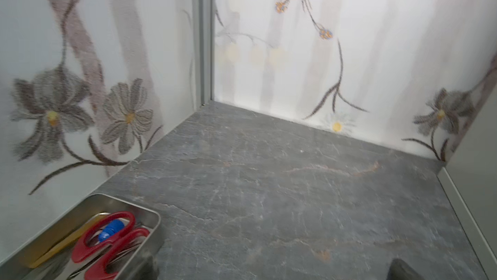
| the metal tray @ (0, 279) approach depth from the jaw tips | 2.3 inches |
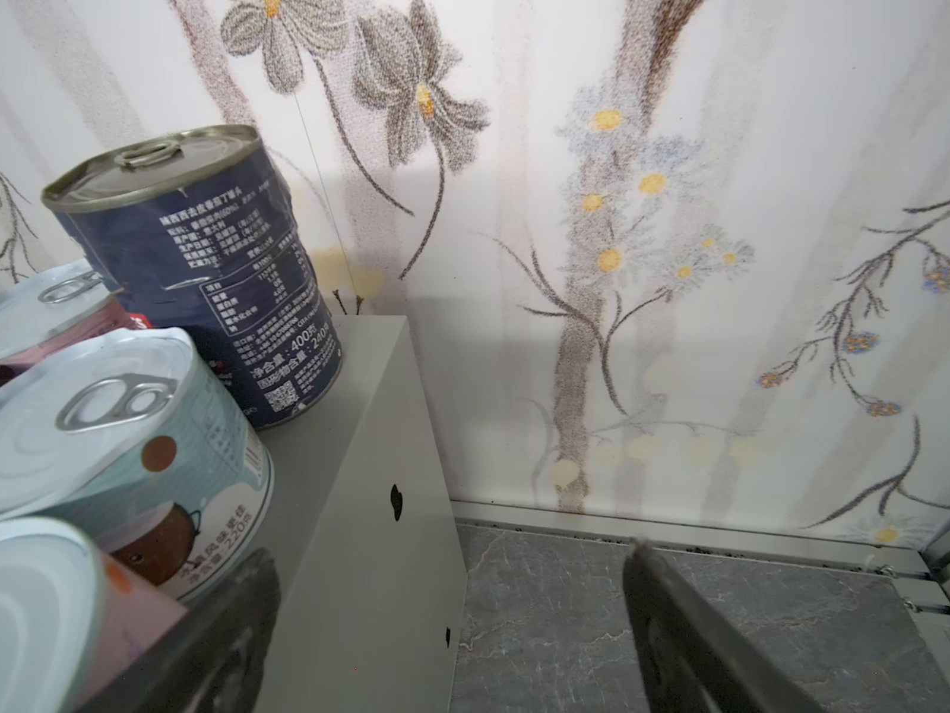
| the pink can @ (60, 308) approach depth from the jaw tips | 4.1 inches |
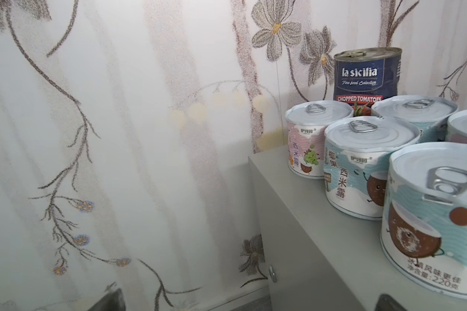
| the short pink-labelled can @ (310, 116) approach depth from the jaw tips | 8.2 inches |
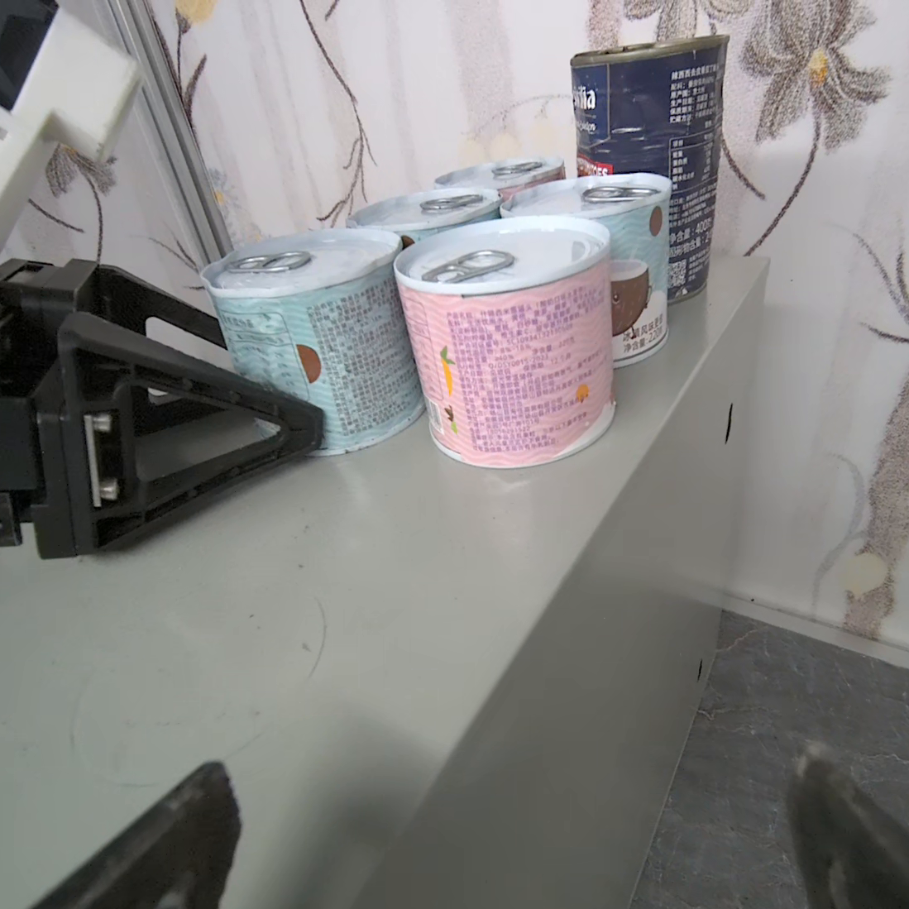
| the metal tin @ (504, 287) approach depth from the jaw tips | 4.3 inches |
